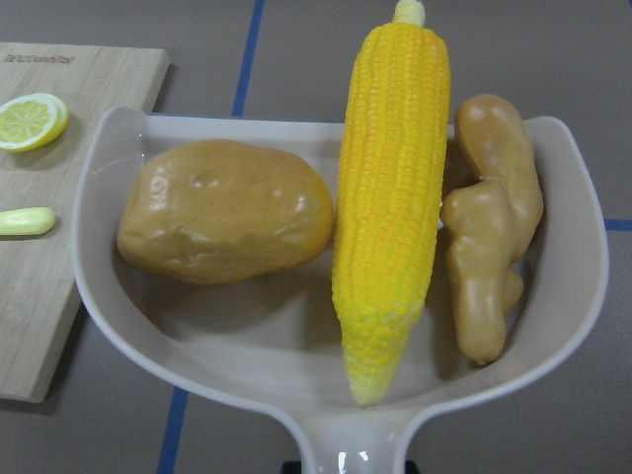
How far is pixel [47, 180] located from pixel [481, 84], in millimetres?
371mm
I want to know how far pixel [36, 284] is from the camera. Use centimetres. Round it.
31cm
